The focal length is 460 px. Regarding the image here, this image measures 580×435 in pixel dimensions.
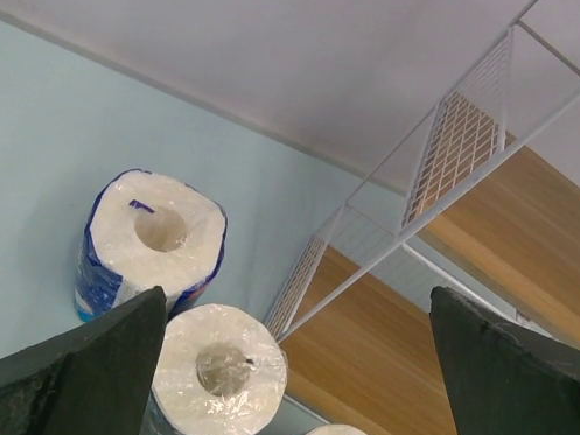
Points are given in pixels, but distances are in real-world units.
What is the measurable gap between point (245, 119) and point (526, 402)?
60.4 centimetres

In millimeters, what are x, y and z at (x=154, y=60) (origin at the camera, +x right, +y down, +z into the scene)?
(-170, -198, 586)

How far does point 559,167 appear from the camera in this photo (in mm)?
665

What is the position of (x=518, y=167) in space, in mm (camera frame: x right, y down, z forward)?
(185, -41, 365)

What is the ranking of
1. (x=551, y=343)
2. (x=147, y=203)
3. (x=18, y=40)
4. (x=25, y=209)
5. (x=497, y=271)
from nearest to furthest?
(x=551, y=343) < (x=497, y=271) < (x=147, y=203) < (x=25, y=209) < (x=18, y=40)

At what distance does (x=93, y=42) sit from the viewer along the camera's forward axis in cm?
57.3

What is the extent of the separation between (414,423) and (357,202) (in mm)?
302

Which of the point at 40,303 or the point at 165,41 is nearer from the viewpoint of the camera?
the point at 40,303

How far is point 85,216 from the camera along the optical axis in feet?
1.47

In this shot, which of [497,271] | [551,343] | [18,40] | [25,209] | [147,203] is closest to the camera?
[551,343]

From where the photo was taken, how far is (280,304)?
47.8 centimetres

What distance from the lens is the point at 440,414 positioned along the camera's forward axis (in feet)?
1.61

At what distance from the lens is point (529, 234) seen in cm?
31.3

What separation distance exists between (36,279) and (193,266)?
15.5 cm

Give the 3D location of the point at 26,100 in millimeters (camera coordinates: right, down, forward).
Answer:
(-275, -122, 486)

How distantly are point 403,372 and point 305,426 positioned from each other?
136 millimetres

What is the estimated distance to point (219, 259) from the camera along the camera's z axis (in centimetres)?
36.2

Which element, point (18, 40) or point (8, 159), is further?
point (18, 40)

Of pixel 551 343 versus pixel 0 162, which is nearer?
pixel 551 343

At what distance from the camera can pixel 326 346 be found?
0.47 meters

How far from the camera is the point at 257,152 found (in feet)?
2.00

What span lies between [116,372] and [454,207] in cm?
23.7

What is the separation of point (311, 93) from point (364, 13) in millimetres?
124
